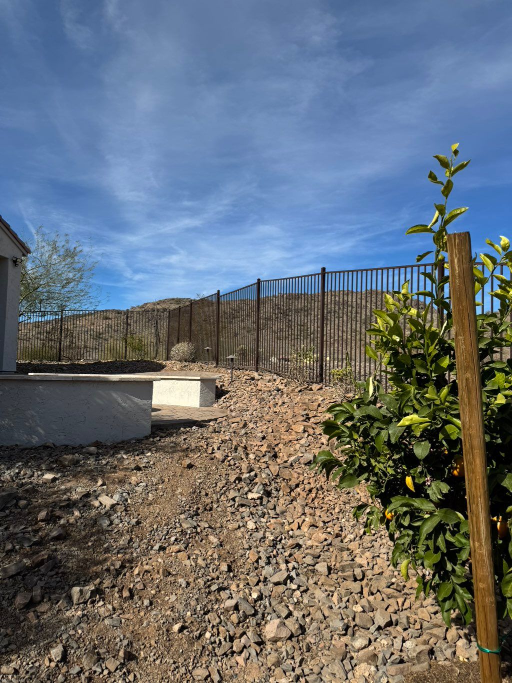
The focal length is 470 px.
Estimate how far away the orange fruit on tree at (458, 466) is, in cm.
264.6
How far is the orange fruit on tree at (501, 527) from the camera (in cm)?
257.4
